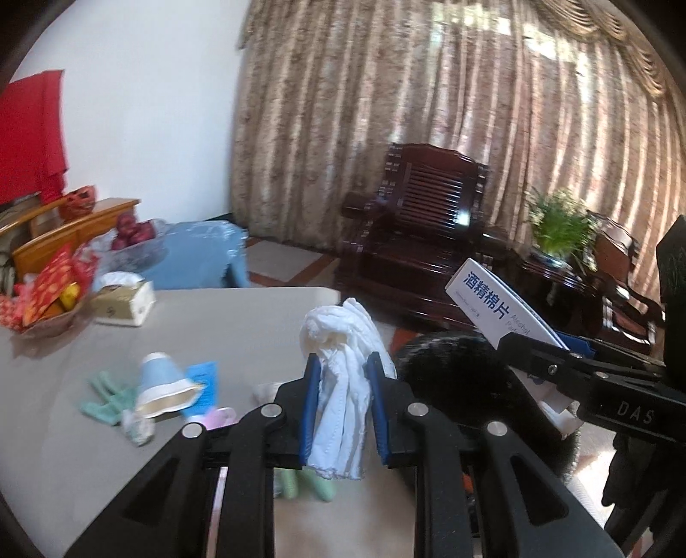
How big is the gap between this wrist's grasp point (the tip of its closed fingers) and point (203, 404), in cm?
23.7

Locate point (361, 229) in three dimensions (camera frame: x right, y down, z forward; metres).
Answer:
(0.092, -0.318, 1.308)

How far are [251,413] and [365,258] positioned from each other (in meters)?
1.222

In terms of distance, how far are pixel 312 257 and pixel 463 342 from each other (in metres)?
1.721

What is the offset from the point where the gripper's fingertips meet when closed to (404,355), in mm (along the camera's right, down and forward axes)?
(89, 57, 240)

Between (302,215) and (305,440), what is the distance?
218.6cm

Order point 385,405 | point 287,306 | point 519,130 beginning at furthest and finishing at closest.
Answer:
1. point 519,130
2. point 287,306
3. point 385,405

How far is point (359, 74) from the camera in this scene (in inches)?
59.24

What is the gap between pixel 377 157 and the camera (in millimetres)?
1757

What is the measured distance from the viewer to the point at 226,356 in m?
0.362

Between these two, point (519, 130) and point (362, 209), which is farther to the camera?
point (519, 130)

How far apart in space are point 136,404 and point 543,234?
1.669 metres

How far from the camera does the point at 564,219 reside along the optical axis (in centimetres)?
100.7

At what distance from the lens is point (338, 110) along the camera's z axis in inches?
65.72

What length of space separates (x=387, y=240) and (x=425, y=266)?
388 mm

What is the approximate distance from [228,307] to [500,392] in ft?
1.776

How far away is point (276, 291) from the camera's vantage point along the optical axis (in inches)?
21.40

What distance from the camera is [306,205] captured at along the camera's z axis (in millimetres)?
2076

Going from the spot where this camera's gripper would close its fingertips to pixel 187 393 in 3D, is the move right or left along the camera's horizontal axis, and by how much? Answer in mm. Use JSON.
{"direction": "left", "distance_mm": 183}

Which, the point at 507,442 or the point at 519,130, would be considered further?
the point at 519,130

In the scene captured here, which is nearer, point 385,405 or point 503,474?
point 503,474

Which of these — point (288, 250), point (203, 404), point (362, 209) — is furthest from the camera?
point (288, 250)

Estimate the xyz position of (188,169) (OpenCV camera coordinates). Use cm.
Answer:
(-130.1, -103.0, 175.1)

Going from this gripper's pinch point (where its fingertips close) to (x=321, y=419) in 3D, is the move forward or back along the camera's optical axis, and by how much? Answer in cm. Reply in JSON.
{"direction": "back", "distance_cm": 4.1}

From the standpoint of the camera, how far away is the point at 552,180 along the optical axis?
4.398 feet

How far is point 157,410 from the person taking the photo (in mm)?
227

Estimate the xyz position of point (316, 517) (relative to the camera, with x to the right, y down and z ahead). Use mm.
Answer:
(-26, 216, 184)
